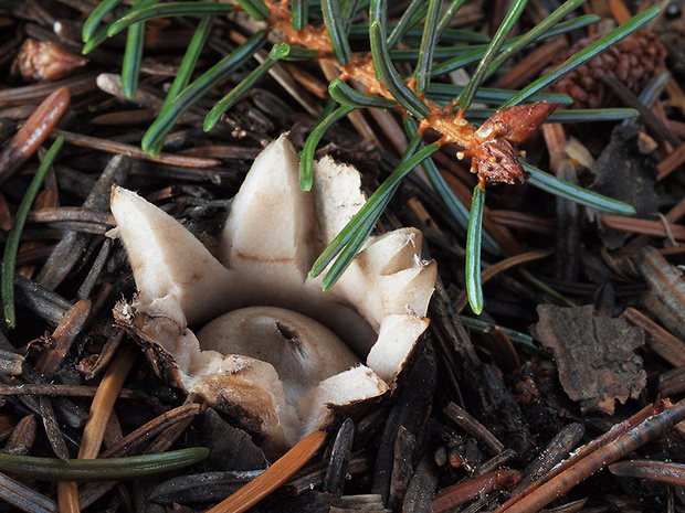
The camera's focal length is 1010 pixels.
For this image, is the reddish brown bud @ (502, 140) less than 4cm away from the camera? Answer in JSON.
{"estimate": false}

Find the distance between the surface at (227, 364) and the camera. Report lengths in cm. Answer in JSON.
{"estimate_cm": 9.6}

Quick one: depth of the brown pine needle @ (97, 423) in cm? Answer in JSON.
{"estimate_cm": 9.9}

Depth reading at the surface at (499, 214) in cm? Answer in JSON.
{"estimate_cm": 12.8}

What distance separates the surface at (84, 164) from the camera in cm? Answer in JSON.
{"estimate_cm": 12.1}

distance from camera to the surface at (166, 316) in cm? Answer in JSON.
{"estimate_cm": 9.9}

